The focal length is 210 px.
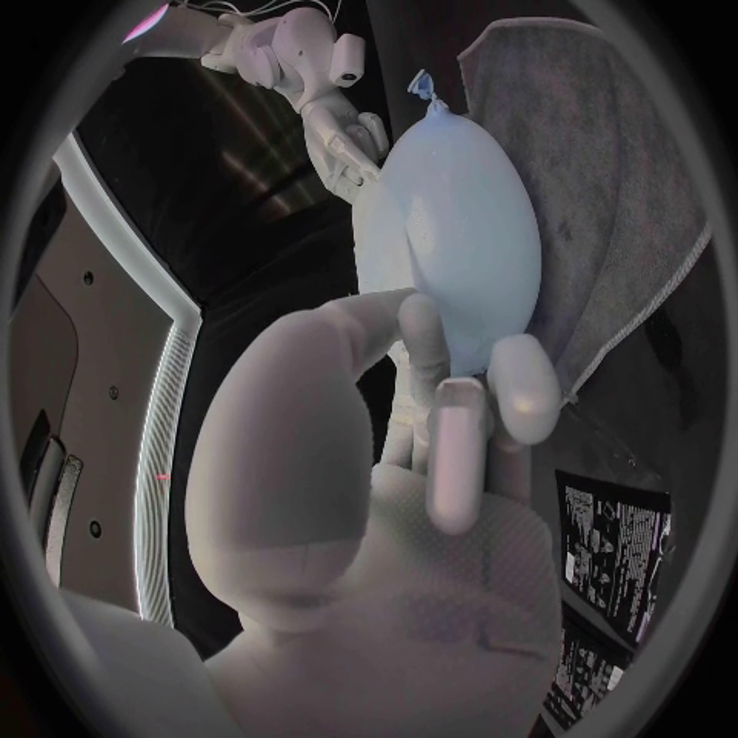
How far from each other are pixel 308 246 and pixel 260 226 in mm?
308

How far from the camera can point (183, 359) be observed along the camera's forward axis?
114.5 cm

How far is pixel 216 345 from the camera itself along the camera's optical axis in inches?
45.93

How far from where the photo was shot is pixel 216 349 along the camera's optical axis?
1.15 metres

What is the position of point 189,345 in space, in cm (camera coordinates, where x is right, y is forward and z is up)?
(-134.9, 120.2, 15.5)

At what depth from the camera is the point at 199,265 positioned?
104.9 cm

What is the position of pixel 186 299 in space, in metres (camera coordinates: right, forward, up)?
(-1.365, 1.153, 0.428)

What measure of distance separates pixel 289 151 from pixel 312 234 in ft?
1.45

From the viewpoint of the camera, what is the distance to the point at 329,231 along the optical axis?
3.664ft

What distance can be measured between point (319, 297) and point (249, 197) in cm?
61.3

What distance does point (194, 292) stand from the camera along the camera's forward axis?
3.930 ft

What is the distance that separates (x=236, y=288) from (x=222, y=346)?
0.39m

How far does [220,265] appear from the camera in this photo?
3.660ft

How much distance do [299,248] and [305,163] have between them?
0.44 meters

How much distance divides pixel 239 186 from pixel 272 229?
0.29 meters

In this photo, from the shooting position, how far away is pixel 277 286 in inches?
44.56

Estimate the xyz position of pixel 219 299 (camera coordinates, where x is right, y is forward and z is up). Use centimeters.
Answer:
(-115.3, 130.0, 43.8)

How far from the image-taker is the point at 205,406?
99.7 cm
